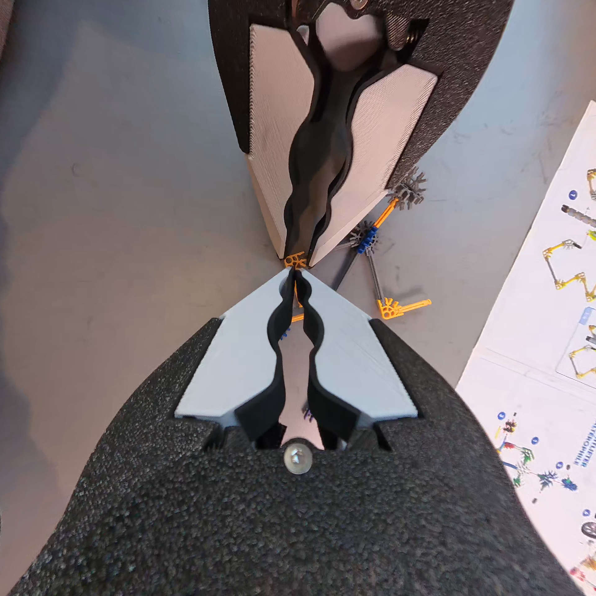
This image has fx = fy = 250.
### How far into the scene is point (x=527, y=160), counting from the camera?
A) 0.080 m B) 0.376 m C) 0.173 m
C)

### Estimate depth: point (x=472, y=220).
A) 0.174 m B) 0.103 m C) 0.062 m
A)

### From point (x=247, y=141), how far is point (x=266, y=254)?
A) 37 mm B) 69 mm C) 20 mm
B)

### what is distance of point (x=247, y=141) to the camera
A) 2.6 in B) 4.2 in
B)

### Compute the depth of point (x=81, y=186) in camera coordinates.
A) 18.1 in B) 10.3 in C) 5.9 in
C)

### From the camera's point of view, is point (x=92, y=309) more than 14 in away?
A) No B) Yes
A)

